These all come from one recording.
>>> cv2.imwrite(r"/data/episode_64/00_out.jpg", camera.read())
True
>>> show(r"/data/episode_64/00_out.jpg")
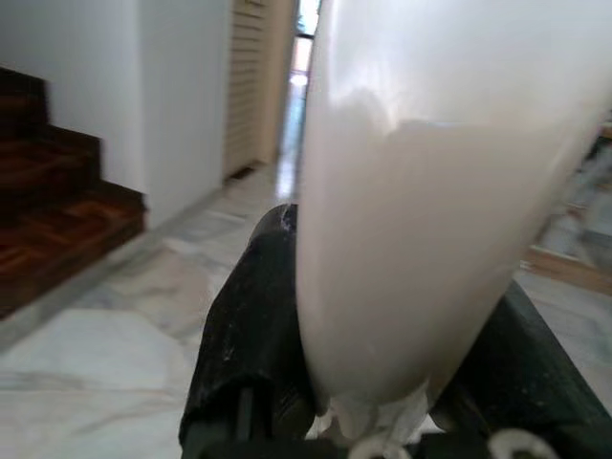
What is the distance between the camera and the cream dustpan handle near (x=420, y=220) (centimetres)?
6.0 cm
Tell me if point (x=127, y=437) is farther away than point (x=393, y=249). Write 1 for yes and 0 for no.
1
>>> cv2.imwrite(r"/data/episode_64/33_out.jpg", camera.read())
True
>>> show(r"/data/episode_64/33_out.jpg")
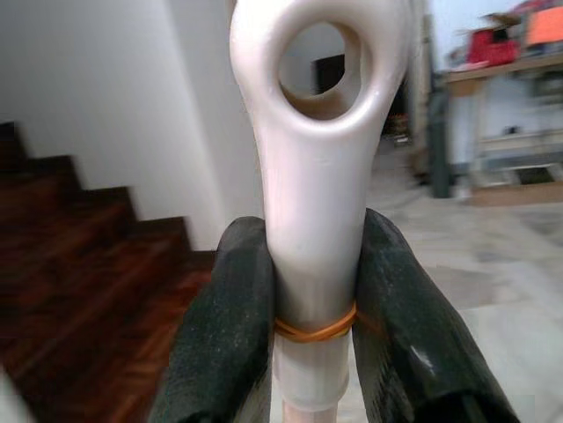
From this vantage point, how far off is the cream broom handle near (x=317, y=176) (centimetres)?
6.4 cm
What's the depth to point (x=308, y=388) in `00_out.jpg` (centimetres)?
6.5 cm
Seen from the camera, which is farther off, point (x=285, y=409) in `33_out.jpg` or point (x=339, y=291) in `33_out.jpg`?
Point (x=285, y=409) in `33_out.jpg`
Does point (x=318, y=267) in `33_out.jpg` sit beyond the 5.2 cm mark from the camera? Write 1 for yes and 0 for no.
1
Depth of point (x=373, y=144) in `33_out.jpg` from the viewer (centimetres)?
6.4 cm
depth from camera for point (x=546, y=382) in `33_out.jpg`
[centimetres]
86.0 cm
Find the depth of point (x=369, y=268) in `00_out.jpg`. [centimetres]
6.6 cm
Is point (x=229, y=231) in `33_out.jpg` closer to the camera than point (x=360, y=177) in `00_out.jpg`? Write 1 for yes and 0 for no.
0
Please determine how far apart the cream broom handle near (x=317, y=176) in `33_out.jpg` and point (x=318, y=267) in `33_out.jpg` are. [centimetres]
2.0 cm
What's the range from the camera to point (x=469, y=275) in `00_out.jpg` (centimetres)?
6.4 cm
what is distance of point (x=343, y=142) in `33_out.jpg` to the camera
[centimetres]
6.1 cm
